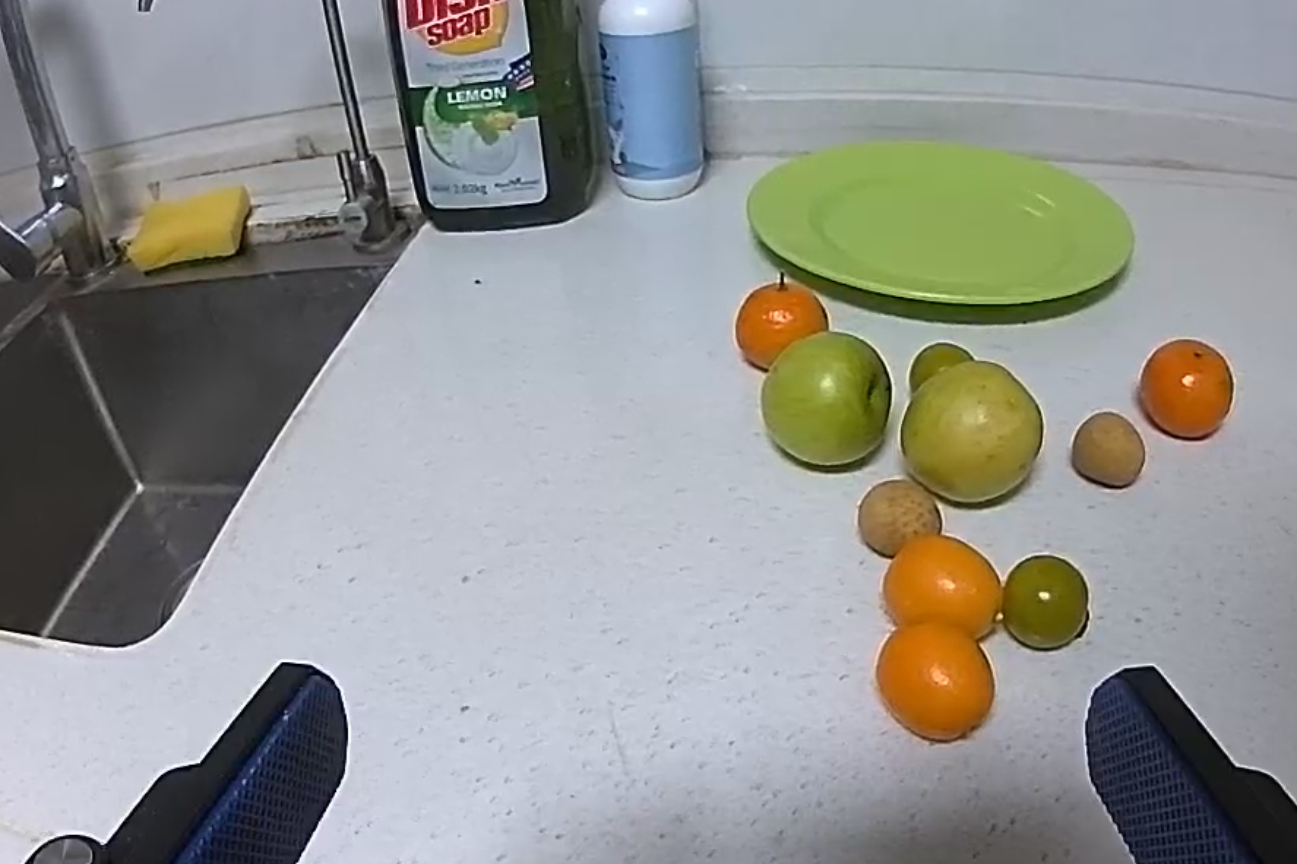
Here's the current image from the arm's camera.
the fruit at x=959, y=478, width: 0.051 m
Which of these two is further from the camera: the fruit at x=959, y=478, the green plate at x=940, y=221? the green plate
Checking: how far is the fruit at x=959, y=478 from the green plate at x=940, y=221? 0.253 m
